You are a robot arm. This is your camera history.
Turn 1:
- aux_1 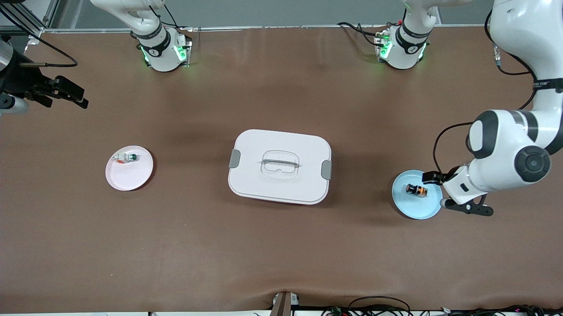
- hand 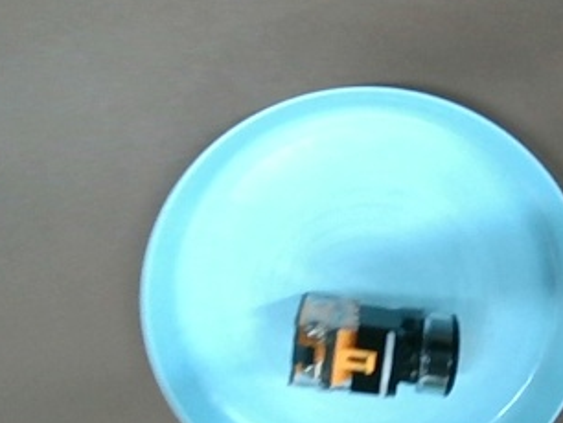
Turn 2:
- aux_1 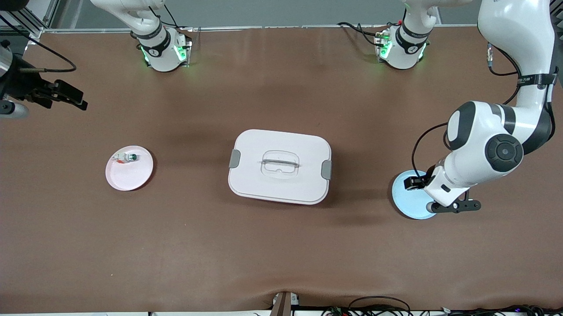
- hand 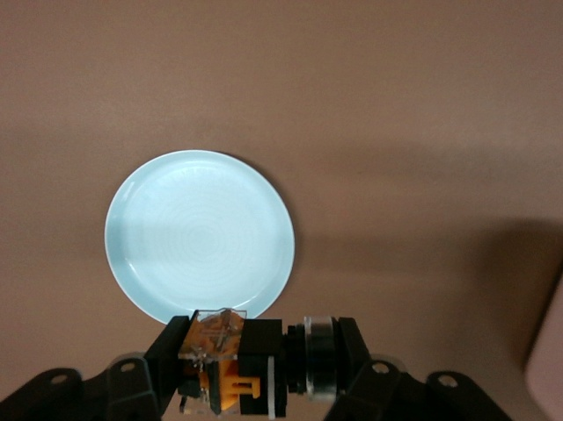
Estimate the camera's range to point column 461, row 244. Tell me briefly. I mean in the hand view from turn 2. About 34.7 centimeters from the camera.
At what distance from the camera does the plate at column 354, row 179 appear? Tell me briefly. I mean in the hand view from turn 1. Around 29.1 centimeters.
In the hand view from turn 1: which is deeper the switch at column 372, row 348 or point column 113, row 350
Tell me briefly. My answer is point column 113, row 350.
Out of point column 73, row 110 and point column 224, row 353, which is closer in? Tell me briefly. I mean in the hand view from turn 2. I'd say point column 224, row 353.
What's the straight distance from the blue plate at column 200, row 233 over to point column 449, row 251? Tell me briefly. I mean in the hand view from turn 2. ~25.4 centimeters
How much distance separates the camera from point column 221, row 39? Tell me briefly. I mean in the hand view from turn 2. Roughly 30.8 centimeters from the viewpoint.
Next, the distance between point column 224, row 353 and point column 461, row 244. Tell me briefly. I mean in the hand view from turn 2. About 29.9 centimeters, straight-line.
